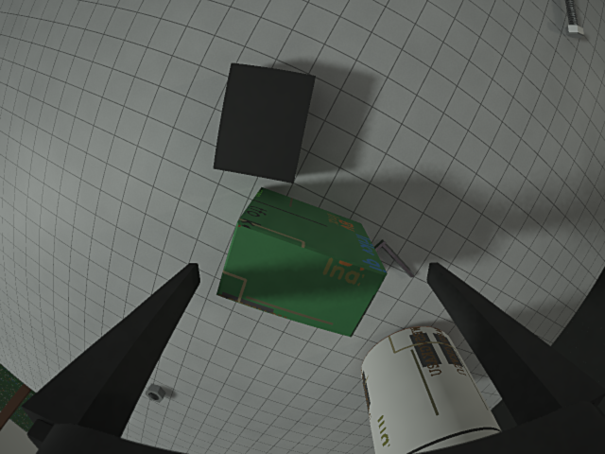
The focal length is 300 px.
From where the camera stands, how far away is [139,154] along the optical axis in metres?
0.16

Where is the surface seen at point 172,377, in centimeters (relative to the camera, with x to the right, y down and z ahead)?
(-11.1, 12.9, 21.8)

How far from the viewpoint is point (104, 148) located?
156 mm

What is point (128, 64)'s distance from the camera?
0.14 metres

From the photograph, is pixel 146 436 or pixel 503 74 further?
pixel 146 436

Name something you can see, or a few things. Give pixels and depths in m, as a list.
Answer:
- hex key (394,257): 0.174 m
- block (263,121): 0.132 m
- bolt (573,25): 0.112 m
- box (302,264): 0.111 m
- can (422,393): 0.137 m
- nut (156,390): 0.218 m

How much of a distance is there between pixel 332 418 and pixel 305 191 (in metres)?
0.20

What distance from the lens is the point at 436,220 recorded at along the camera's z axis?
0.556 ft

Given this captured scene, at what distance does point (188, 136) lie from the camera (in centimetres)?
15.5

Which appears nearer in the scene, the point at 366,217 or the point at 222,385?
the point at 366,217

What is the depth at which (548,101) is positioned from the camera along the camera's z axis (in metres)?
0.14

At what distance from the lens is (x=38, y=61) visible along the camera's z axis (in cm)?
13.3

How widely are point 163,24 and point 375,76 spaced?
12.5cm

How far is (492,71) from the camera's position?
0.14m

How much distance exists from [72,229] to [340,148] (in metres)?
0.19

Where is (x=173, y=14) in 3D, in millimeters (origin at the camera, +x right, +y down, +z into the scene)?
(-73, -121, 131)

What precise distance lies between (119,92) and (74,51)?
5.4cm

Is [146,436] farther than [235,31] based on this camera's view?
Yes
